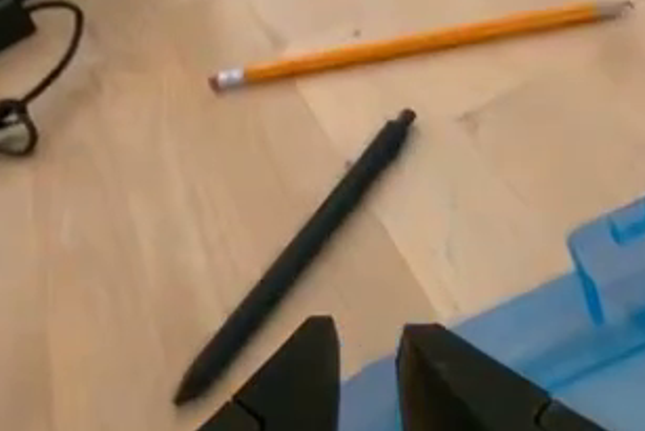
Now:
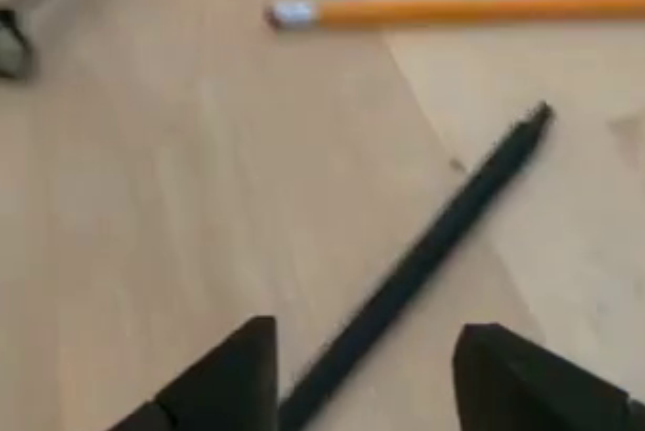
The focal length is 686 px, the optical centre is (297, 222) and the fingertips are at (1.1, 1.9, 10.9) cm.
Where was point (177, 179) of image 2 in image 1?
[143, 207]
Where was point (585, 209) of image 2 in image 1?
[439, 178]
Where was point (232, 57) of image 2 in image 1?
[185, 116]
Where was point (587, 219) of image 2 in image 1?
[441, 185]
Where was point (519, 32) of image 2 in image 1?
[393, 67]
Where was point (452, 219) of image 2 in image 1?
[342, 196]
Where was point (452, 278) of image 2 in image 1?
[346, 239]
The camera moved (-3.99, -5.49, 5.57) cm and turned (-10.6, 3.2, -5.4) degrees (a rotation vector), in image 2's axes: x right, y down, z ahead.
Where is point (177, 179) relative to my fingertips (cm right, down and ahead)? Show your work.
In image 1: (143, 207)
Lens distortion: small
Corrected for the turn = (143, 207) rotated by (10.6, -3.2, 5.4) degrees = (106, 60)
Disparity in y = 60 - 179 = -119 px
Pixels from centre = 60 - 222 = -162 px
Depth = (focal length * move down - pixels from centre * move ahead) / disparity = (686 * (-5.49) - (-162) * 5.57) / (-119) = (-3766.14 - (-902.34)) / (-119) = -2863.8 / (-119) = 24.1 cm
Right of the camera = (x - centre x) * depth / focal length = (177 - 297) * 24.1 / 686 = -4.2 cm
Down from the camera = (y - centre y) * depth / focal length = (179 - 222) * 24.1 / 686 = -1.5 cm
From the fingertips = (right, down, depth) - fingertips = (-4.2, -1.5, 24.1) - (1.1, 1.9, 10.9) = (-5.3, -3.4, 13.2) cm
Would closing now pinch that exact spot? no
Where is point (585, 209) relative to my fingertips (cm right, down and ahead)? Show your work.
In image 1: (439, 178)
Lens distortion: small
Corrected for the turn = (439, 178) rotated by (10.6, -3.2, 5.4) degrees = (412, 61)
Disparity in x = 412 - 585 = -173 px
Pixels from centre = 412 - 297 = 115 px
Depth = (focal length * move right - pixels from centre * move ahead) / disparity = (686 * (-3.99) - 115 * 5.57) / (-173) = (-2737.14 - 640.55) / (-173) = -3377.69 / (-173) = 19.5 cm
Right of the camera = (x - centre x) * depth / focal length = (585 - 297) * 19.5 / 686 = 8.2 cm
Down from the camera = (y - centre y) * depth / focal length = (209 - 222) * 19.5 / 686 = -0.4 cm
From the fingertips = (right, down, depth) - fingertips = (8.2, -0.4, 19.5) - (1.1, 1.9, 10.9) = (7.1, -2.3, 8.6) cm
Would closing now pinch that exact spot? no
